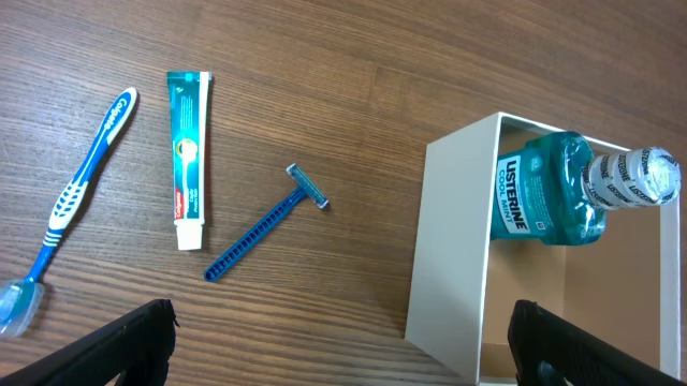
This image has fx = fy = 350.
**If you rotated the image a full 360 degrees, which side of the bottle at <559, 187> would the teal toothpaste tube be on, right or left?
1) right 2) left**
2

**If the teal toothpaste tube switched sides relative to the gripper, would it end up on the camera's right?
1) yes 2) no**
1

